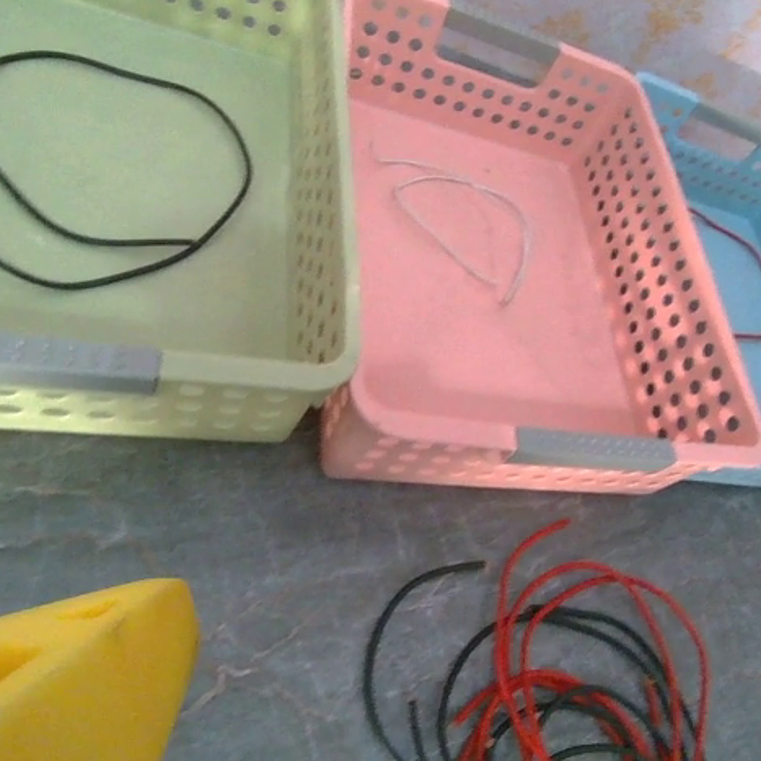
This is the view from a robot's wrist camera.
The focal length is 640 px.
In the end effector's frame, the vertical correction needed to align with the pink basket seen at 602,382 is 11 centimeters down.
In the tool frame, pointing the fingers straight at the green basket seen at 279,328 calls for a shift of 10 centimeters to the left and 5 centimeters down.
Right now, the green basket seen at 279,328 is 25 centimeters from the gripper tips.
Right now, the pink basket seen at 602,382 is 31 centimeters from the gripper tips.
